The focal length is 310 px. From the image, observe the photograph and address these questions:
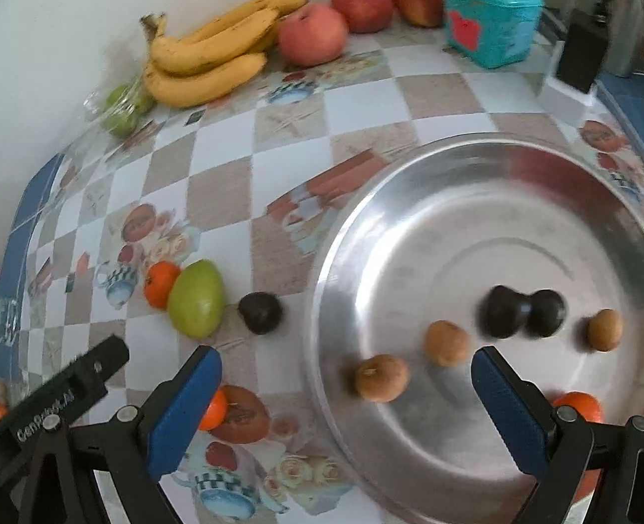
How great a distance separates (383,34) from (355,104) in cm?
13.9

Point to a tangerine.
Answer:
(578,406)

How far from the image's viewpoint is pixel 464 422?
141 mm

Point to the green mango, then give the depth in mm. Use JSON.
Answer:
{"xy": [196, 299], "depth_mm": 177}

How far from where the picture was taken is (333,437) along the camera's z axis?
12.9 cm

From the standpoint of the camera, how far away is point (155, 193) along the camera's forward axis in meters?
0.267

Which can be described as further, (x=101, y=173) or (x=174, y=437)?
(x=101, y=173)

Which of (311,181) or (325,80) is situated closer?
(311,181)

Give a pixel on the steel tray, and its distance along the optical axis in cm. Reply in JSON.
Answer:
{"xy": [595, 199], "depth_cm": 13.8}

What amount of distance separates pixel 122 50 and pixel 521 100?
54.0cm

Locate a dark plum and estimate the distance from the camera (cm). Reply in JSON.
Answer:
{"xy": [260, 312], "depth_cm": 17.6}

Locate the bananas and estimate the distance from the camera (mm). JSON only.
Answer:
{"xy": [206, 54], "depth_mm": 253}

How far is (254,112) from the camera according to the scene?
265 mm

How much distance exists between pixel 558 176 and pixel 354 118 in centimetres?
16.3

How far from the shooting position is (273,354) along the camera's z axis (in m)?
0.185

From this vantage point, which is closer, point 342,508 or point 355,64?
point 342,508

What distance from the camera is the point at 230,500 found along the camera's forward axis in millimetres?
155

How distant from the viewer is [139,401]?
0.650 feet

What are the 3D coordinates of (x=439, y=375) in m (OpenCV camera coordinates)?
(0.065, 0.064, 0.154)

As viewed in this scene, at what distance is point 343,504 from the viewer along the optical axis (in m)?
0.140

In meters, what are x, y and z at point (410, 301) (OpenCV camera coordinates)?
(0.051, 0.023, 0.173)

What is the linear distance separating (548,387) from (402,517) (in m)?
0.111
